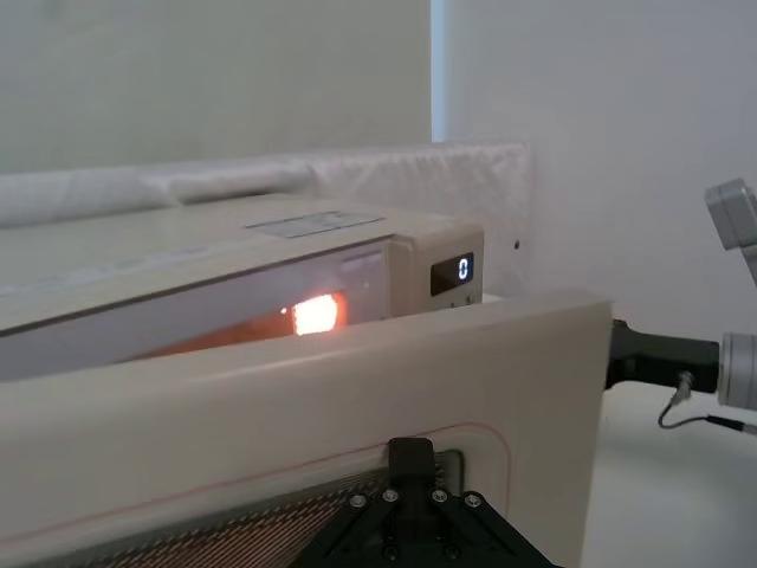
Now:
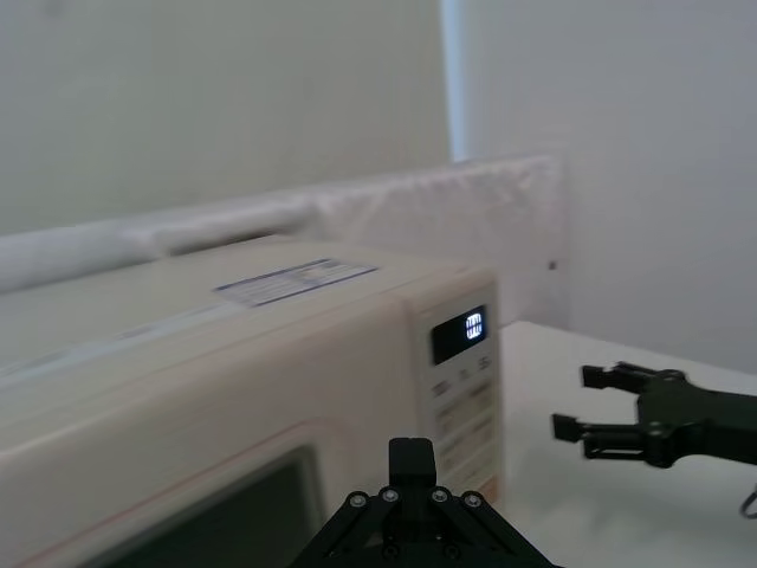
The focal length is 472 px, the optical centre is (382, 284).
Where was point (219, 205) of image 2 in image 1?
[227, 162]
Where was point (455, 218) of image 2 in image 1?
[435, 193]
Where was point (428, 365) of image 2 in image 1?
[426, 295]
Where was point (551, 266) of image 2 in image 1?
[516, 246]
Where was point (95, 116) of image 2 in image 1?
[109, 69]
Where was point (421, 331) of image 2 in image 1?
[422, 267]
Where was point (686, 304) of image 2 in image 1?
[632, 285]
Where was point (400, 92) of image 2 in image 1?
[388, 73]
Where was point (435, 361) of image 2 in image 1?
[432, 293]
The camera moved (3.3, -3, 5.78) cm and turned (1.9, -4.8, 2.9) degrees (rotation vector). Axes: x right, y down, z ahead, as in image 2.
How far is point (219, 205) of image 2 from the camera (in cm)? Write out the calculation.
Same point in image 1: (227, 162)
Lens distortion: small
Without the rotation = (227, 162) rotated by (-1.9, 4.8, -2.9) degrees = (265, 188)
Parallax in x = 265 − 219 = 46 px
Pixels from centre = 265 − 382 = -117 px
Depth = (focal length × move right − pixels from centre × move ahead) / parallax = (472 × 3.3 − (-117) × 5.78) / 46 = (1557.6 − (-676.26)) / 46 = 2233.86 / 46 = 48.6 cm
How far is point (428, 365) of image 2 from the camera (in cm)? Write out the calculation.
Same point in image 1: (426, 295)
Lens distortion: small
Without the rotation = (426, 295) rotated by (-1.9, 4.8, -2.9) degrees = (467, 308)
Parallax in y = 308 − 365 = -57 px
Pixels from centre = 308 − 284 = 24 px
Depth = (focal length × move down − pixels from centre × move ahead) / parallax = (472 × (-3) − 24 × 5.78) / (-57) = (-1416 − 138.72) / (-57) = -1554.72 / (-57) = 27.3 cm
